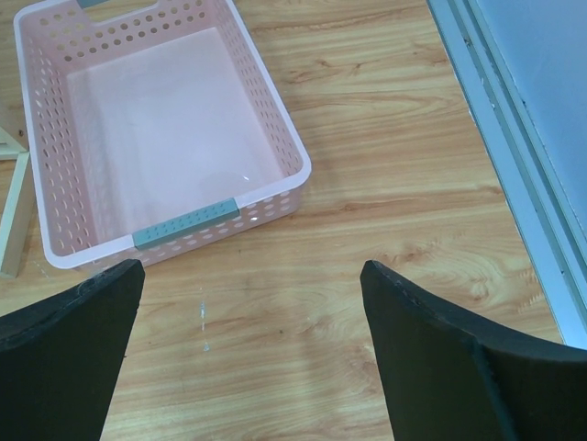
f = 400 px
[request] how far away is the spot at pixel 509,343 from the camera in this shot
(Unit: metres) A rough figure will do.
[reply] 0.08 m
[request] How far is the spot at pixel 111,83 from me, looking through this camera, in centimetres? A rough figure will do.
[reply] 44 cm
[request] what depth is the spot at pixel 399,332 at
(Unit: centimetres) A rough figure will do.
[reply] 11 cm
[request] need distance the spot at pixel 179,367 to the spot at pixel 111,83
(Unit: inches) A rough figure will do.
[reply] 13 in
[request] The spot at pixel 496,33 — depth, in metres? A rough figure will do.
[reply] 0.51 m
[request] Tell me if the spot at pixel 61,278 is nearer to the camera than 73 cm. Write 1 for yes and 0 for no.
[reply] 1
